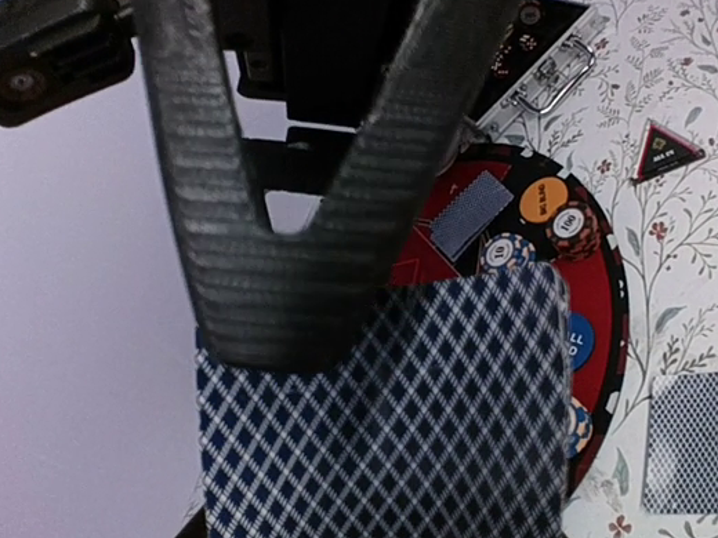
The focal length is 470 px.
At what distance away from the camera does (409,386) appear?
0.062m

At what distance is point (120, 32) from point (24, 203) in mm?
505

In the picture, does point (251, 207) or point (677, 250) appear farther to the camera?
point (677, 250)

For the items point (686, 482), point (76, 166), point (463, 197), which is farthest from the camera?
point (76, 166)

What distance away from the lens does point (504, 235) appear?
1.342 ft

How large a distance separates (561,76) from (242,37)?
1.446 feet

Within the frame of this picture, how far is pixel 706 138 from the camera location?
0.978 feet

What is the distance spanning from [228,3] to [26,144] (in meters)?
0.548

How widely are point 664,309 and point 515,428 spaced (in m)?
0.284

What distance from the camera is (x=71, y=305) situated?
508 millimetres

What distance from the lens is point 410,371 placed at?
0.204 ft

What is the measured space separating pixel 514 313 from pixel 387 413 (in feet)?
0.073

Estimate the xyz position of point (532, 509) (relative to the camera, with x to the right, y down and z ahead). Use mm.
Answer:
(26, 36, 61)

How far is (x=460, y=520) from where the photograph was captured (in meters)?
0.061

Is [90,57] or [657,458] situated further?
[657,458]

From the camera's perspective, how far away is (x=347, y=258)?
48 millimetres

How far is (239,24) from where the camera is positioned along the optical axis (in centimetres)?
9.9

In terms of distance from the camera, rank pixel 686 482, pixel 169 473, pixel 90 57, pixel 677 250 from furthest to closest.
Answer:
1. pixel 169 473
2. pixel 677 250
3. pixel 686 482
4. pixel 90 57

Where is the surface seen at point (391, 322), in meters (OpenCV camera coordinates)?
(0.004, 0.007, 0.062)

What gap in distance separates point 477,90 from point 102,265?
0.590 meters

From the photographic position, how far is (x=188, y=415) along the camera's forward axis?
1.966 feet

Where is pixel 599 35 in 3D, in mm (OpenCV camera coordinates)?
(273, -265, 441)

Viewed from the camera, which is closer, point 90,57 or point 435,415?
point 435,415
